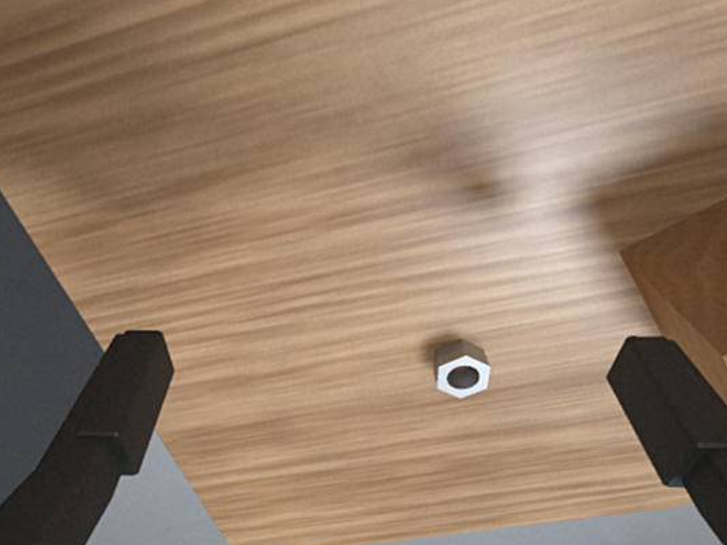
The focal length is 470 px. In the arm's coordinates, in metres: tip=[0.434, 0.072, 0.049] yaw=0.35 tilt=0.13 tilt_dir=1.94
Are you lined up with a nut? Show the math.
Nut: at (462, 377)
Going straight down, the gripper lands at: (376, 250)
Gap right in the picture ≈ 0.030 m
Gap up in the picture ≈ -0.047 m
Picture right, in the arm's axes = (cos(yaw), sin(yaw)) = (cos(0.35), sin(0.35)) = (0.939, 0.343)
Picture up, in the arm's axes = (-sin(yaw), cos(yaw)) = (-0.343, 0.939)
Move = gap right × picture right + gap up × picture up = 0.030 × (0.939, 0.343) + (-0.047) × (-0.343, 0.939) = (0.044, -0.034) m
New position = tip + move = (0.434, 0.072) + (0.044, -0.034) = (0.478, 0.038) m
Distance to move = √(0.044² + (-0.034)²) = 0.056 m
Lined up (within 0.02 m)? 0.056 ≥ 0.02, so no
